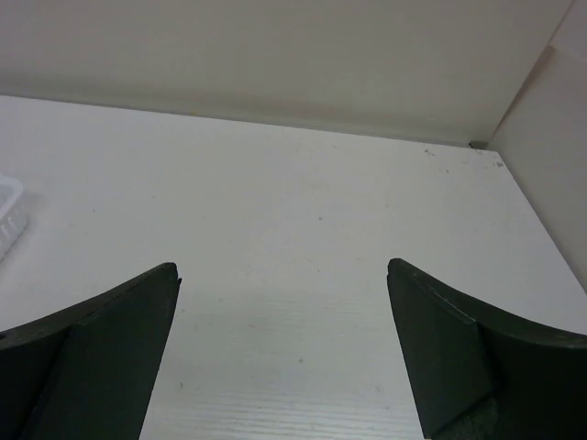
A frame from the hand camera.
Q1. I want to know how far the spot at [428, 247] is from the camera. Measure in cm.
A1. roughly 36.6 cm

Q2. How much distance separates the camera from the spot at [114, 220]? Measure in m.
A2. roughly 0.343 m

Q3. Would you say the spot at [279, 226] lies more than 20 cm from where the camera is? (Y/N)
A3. Y

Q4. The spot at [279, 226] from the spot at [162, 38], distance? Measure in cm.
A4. roughly 28.7 cm

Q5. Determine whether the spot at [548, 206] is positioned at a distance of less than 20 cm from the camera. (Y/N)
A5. N

